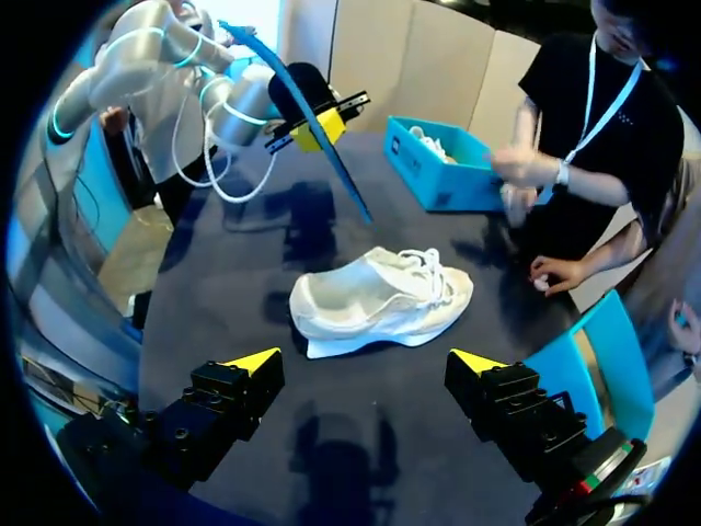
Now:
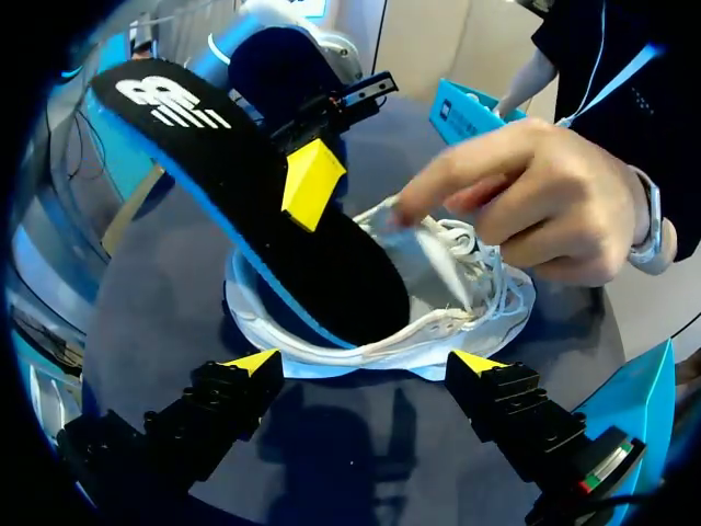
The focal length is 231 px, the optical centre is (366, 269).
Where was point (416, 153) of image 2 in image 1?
[376, 191]
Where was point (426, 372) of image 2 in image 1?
[406, 337]
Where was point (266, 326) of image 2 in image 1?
[322, 317]
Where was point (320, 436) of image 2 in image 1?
[351, 390]
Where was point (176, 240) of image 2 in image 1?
[213, 285]
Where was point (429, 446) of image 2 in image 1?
[420, 385]
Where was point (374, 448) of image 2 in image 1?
[386, 391]
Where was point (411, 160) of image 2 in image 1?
[373, 198]
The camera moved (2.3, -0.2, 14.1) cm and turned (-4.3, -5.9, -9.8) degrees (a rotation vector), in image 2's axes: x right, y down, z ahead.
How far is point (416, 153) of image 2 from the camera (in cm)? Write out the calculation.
Same point in image 1: (376, 191)
Lens distortion: too large to triangulate
Depth ~ 41.7 cm
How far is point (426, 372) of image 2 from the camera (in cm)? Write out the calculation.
Same point in image 1: (406, 337)
Lens distortion: too large to triangulate
Depth ~ 18.1 cm
